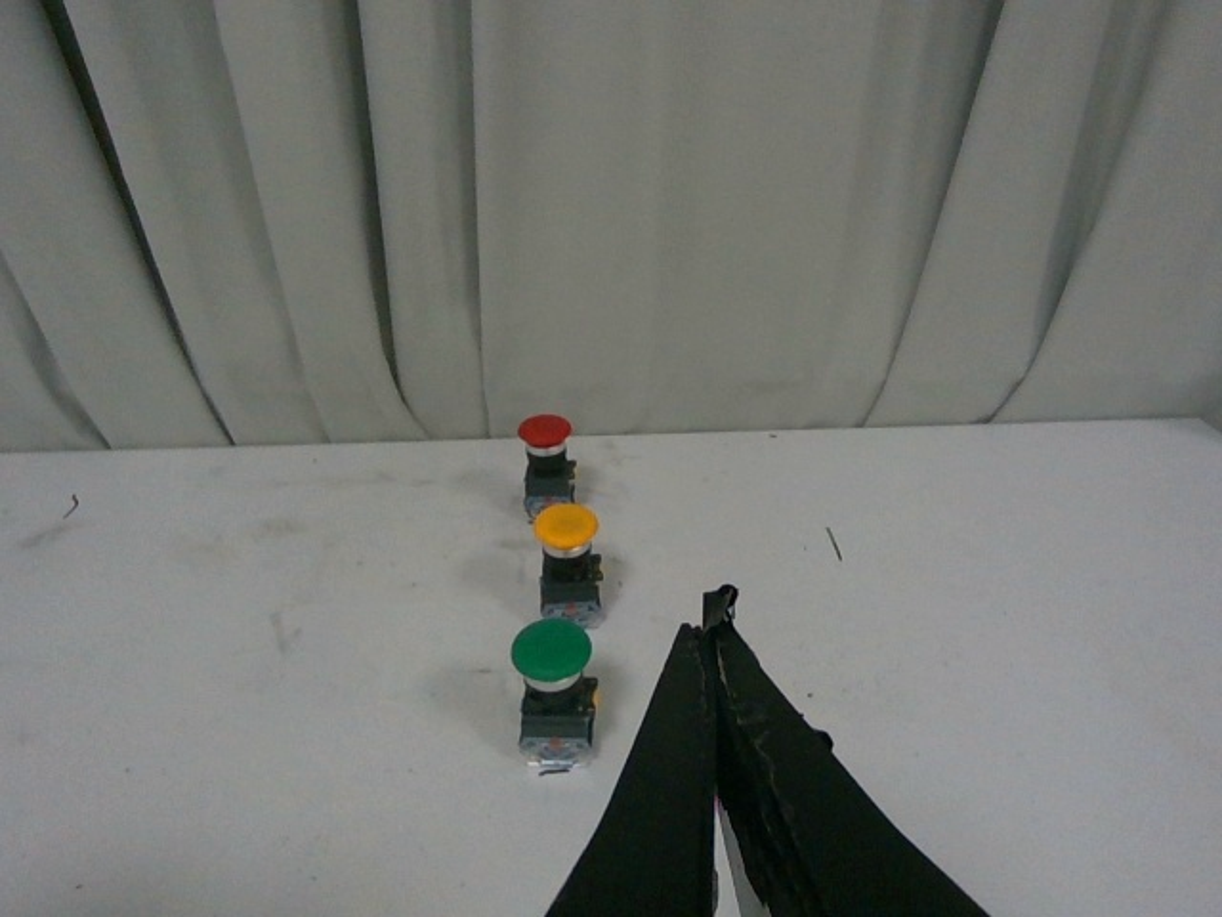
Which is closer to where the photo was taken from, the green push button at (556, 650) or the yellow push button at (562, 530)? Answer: the green push button
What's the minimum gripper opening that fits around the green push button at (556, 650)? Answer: 37 mm
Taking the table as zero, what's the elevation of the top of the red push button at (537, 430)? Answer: 78 mm
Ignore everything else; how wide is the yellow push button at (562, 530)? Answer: 35 mm
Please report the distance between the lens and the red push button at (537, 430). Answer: 539 mm
